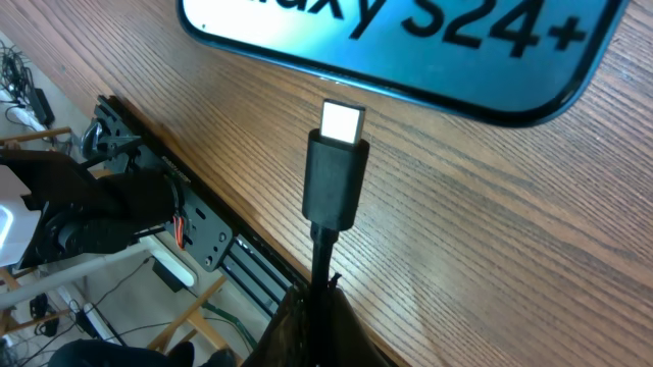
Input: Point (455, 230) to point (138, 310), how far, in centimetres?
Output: 238.6 centimetres
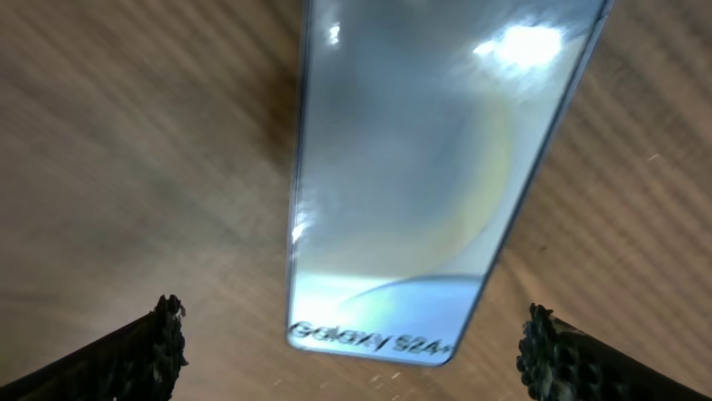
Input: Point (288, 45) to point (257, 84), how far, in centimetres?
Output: 1.6 centimetres
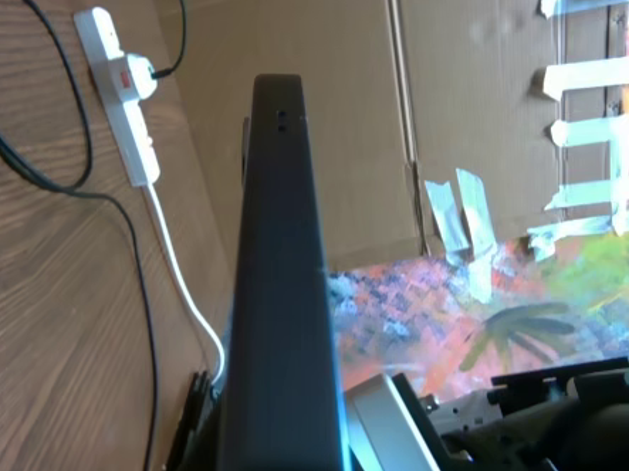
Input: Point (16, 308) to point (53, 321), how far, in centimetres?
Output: 4.3 centimetres
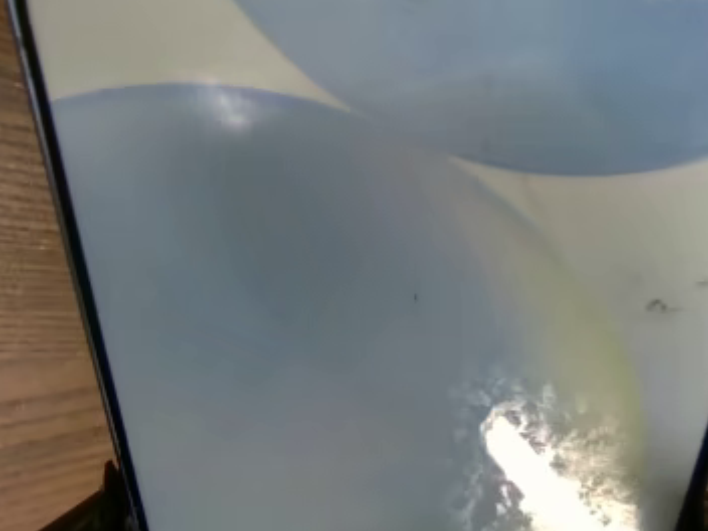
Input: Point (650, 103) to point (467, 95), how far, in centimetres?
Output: 1.7 centimetres
